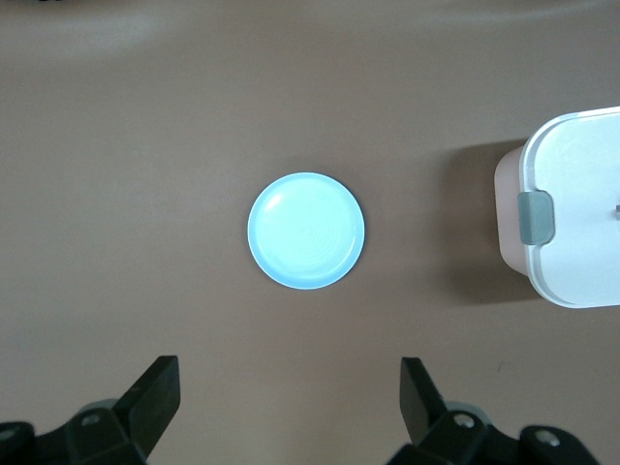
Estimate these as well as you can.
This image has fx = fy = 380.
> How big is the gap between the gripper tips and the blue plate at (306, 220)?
Around 0.449m to the blue plate at (306, 220).
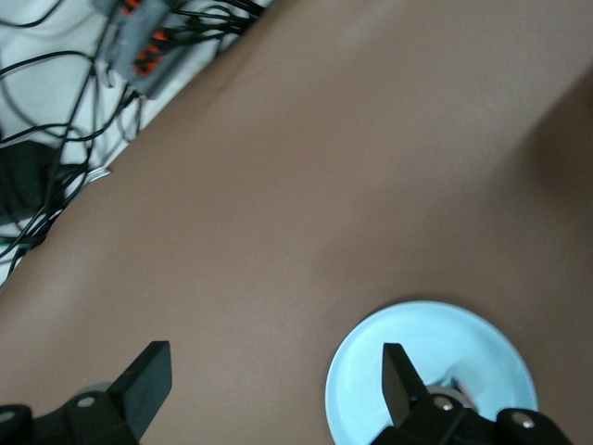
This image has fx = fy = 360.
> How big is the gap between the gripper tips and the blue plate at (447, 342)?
Around 0.236m to the blue plate at (447, 342).
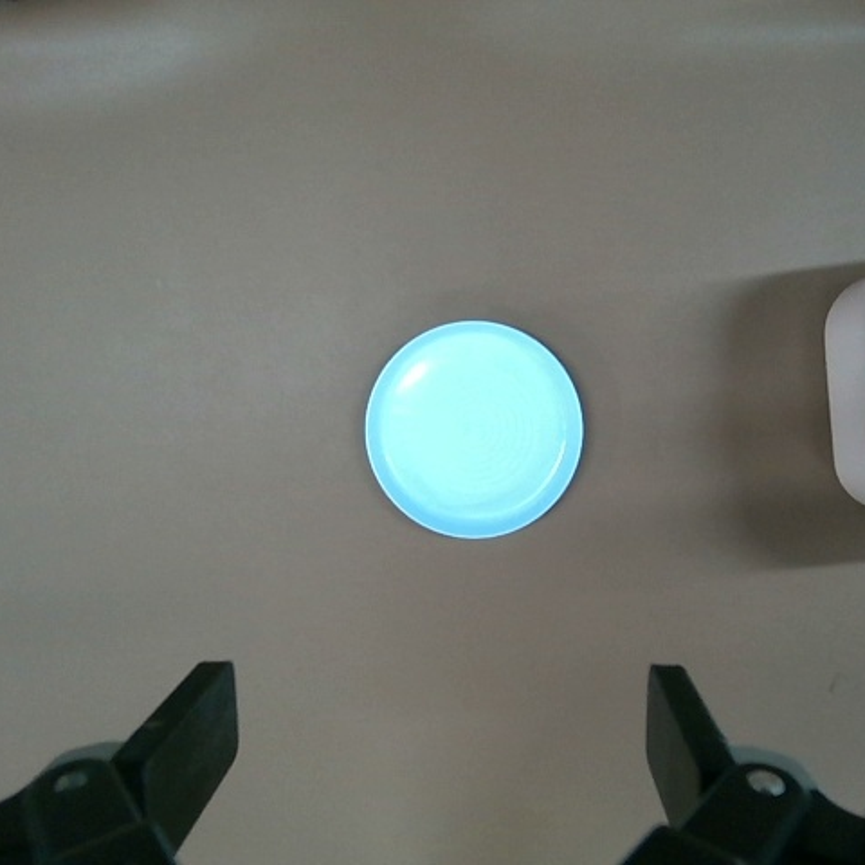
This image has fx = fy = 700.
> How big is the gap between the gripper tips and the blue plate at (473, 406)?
Around 0.449m to the blue plate at (473, 406).
